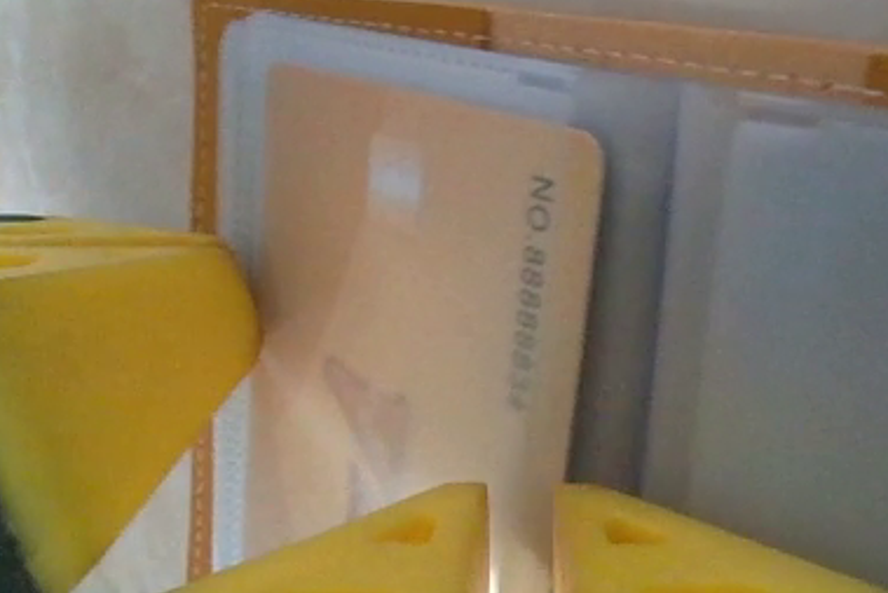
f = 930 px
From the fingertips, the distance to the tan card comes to 3.5 centimeters.
